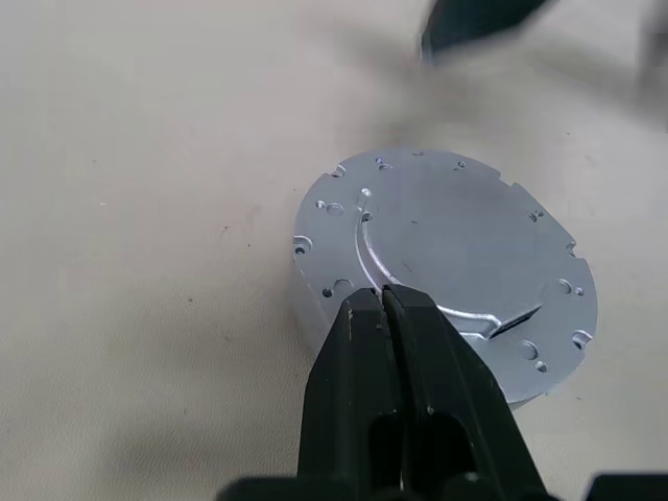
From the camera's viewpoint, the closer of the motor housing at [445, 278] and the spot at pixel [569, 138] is the motor housing at [445, 278].
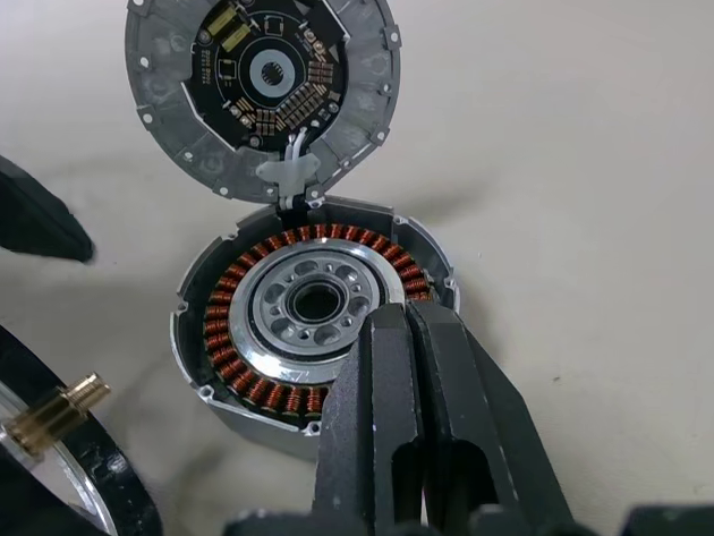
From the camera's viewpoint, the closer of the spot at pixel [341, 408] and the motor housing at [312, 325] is the spot at pixel [341, 408].
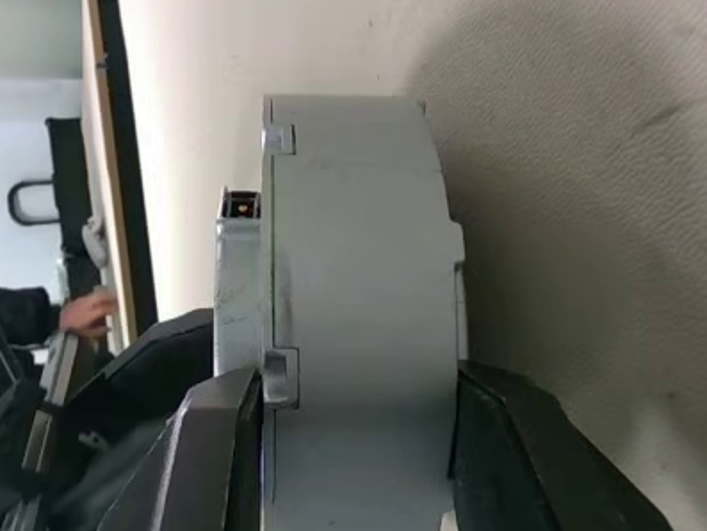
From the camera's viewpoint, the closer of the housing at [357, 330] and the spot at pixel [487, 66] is the housing at [357, 330].
